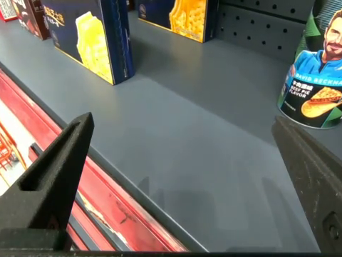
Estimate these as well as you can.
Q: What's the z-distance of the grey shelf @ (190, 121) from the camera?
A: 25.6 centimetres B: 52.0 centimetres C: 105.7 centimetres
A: A
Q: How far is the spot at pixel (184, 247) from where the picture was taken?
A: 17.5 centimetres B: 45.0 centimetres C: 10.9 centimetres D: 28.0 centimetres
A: A
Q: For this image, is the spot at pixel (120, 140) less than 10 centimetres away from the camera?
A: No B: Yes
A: A
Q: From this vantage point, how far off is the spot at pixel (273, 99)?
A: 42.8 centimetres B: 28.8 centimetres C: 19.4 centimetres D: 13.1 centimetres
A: B
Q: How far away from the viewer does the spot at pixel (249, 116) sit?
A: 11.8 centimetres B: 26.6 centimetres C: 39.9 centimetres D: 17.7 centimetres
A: B
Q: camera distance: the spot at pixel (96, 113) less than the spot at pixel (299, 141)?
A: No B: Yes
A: A
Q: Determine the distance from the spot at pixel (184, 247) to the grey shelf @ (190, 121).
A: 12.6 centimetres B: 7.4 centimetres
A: A
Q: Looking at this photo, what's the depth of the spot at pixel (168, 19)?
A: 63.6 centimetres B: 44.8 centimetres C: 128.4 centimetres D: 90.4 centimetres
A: B
